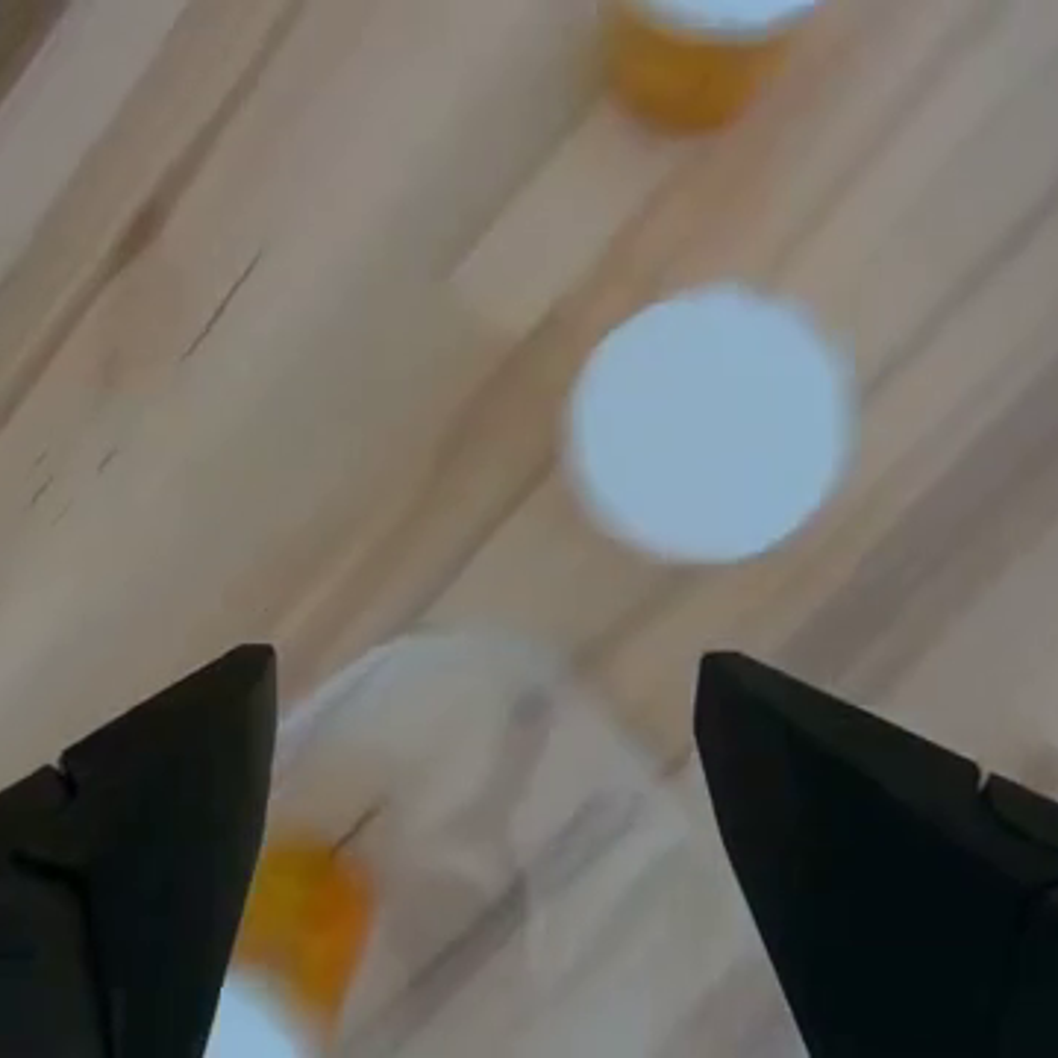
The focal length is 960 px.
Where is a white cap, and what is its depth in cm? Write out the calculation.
Location: (712, 398)
Edge pixels: (606, 529), (811, 324)
Span in pixels = √((811 − 606)² + (529 − 324)²) = 290 px
Physical span ≈ 4.6 cm
Distance = focal length × physical span / span in pixels = 960 × 4.6 / 290 = 15.2 cm
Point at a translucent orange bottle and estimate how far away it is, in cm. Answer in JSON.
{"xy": [697, 48], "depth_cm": 16.2}
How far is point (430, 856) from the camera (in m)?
0.234
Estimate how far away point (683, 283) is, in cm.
21.5
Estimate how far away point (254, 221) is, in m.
0.225
